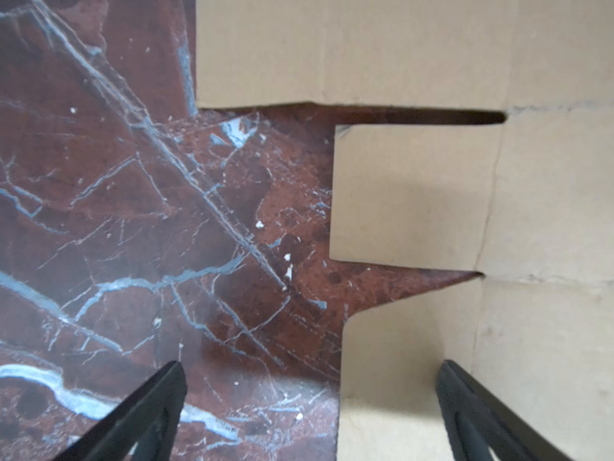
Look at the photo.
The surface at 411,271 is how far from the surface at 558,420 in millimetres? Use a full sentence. From the surface at 558,420 to the surface at 411,271 it is 76 mm.
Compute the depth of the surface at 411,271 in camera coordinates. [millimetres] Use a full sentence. From the lens, the surface at 411,271 is about 94 mm away.
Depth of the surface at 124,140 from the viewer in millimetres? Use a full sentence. The surface at 124,140 has a depth from the camera of 100 mm.
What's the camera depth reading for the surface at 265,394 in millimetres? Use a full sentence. Seen from the camera, the surface at 265,394 lies at a depth of 106 mm.
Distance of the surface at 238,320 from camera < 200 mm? Yep
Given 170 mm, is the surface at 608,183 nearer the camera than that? Yep
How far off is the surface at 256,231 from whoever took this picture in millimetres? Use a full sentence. The picture puts the surface at 256,231 at a depth of 99 mm.
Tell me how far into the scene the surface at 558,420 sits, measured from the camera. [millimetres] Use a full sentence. The camera is separated from the surface at 558,420 by 95 mm.
